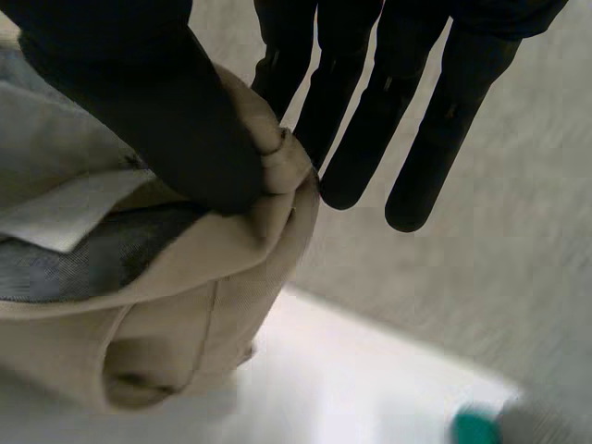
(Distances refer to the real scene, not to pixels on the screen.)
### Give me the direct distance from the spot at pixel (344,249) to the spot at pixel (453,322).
8.1 in

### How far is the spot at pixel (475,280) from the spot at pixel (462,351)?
4.6 in

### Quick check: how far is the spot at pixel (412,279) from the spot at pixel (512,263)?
5.9 in

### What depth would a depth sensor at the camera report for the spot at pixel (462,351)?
22.6 in

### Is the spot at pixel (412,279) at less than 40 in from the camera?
yep

